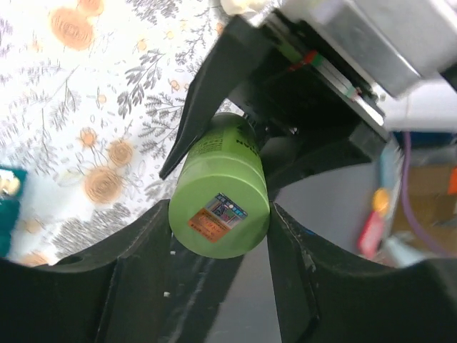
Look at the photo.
Prompt: I need the length of the green supplement bottle at pixel 219,206.
1. 14 centimetres
2. 7 centimetres
Response: 2. 7 centimetres

Prompt: From this photo, how wide is the green supplement bottle at pixel 219,206?
1. 2 centimetres
2. 20 centimetres
3. 4 centimetres
4. 10 centimetres
Response: 3. 4 centimetres

Prompt: For this image, determine the depth of the green supplement bottle at pixel 219,206.
1. 7 centimetres
2. 42 centimetres
3. 13 centimetres
4. 23 centimetres
Response: 3. 13 centimetres

